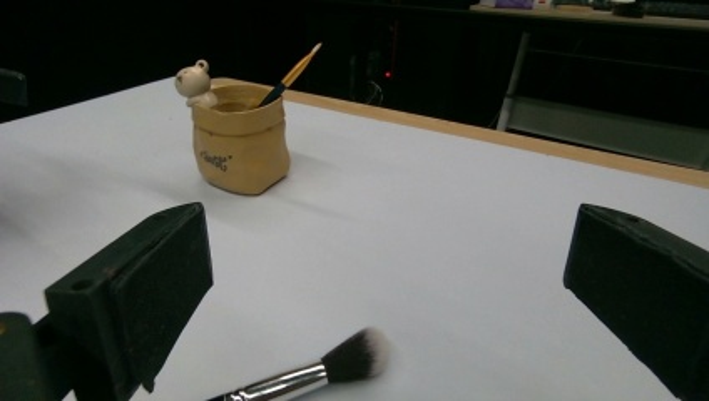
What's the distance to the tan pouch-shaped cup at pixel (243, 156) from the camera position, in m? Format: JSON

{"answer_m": 0.294}

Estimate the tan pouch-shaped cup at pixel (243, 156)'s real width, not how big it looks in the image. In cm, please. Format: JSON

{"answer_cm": 7.5}

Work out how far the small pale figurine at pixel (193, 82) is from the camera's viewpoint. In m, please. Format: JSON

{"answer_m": 0.281}

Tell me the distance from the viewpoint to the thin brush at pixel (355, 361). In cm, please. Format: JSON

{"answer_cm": 17.1}

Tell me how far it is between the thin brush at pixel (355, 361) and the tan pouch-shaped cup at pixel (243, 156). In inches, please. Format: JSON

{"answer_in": 7.5}

